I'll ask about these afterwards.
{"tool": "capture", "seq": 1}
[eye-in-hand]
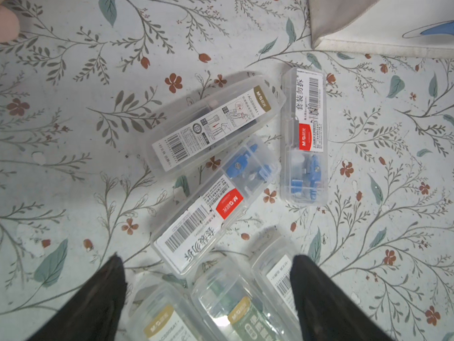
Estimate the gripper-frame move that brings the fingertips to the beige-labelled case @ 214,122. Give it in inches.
left 0.0 inches, then up 0.3 inches, then forward 5.2 inches

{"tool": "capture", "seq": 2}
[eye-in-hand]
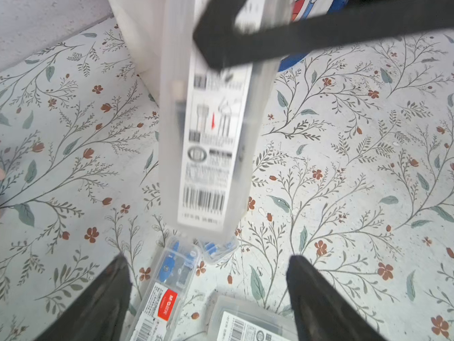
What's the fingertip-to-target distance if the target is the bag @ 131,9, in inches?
11.0 inches

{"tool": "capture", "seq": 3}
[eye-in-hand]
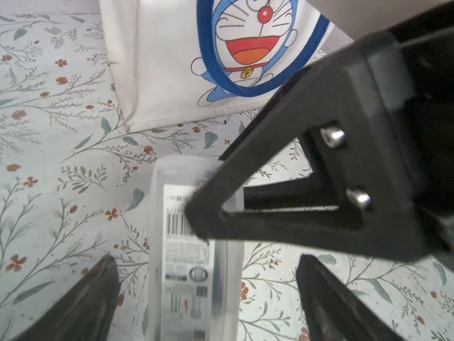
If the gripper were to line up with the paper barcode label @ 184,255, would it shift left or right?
left

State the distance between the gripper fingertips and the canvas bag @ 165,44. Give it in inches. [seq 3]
8.1 inches

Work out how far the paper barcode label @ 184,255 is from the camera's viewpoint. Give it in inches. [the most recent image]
4.2 inches

